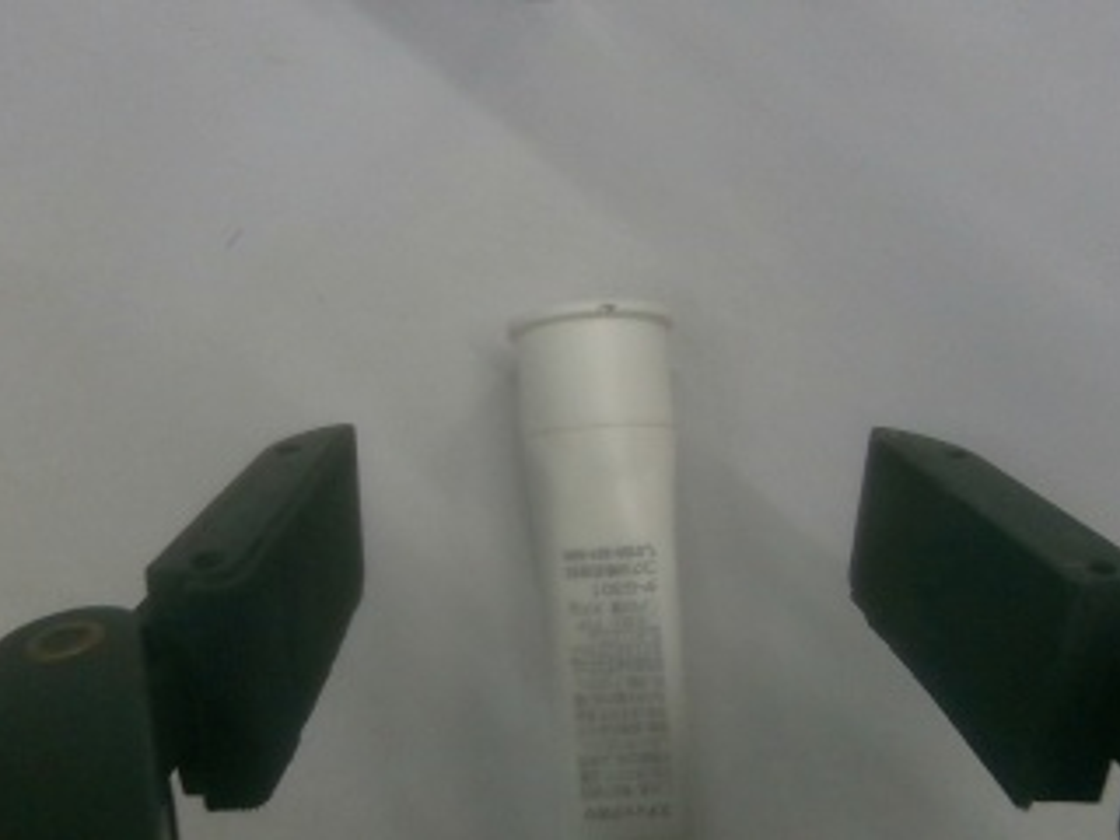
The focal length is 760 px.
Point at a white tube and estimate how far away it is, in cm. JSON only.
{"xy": [603, 561], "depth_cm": 10.9}
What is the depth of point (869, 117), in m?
0.14
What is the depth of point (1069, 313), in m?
0.14
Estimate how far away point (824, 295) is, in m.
0.14
